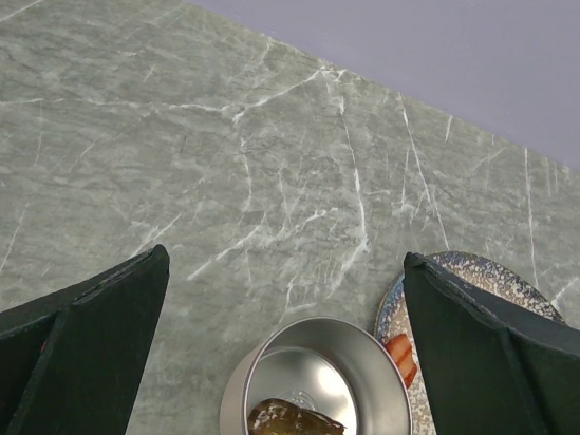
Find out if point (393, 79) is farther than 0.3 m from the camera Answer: yes
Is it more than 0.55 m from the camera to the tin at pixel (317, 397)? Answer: no
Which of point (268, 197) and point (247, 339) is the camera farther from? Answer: point (268, 197)
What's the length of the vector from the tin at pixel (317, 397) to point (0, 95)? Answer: around 0.345 m
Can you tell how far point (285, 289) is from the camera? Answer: around 0.352 m
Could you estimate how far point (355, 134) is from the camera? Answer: around 0.487 m
